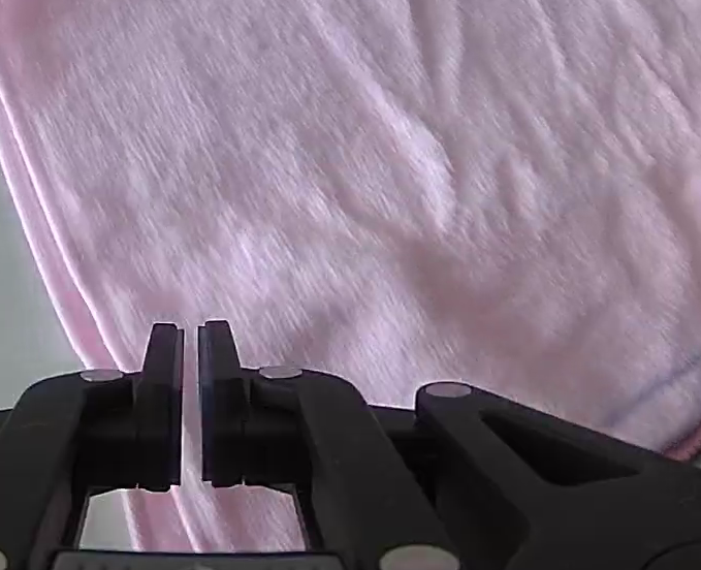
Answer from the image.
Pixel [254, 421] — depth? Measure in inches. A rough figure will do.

Relative to the camera, pixel [254, 421] sits at a depth of 4 inches.

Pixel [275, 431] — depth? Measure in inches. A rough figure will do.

Relative to the camera, pixel [275, 431] sits at a depth of 4 inches.

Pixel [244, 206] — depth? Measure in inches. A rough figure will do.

Relative to the camera, pixel [244, 206] sits at a depth of 8 inches.

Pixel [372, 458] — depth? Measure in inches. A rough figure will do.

Relative to the camera, pixel [372, 458] sits at a depth of 3 inches.

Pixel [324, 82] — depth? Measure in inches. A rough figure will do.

Relative to the camera, pixel [324, 82] sits at a depth of 9 inches.

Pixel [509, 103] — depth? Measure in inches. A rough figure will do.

Relative to the camera, pixel [509, 103] sits at a depth of 10 inches.

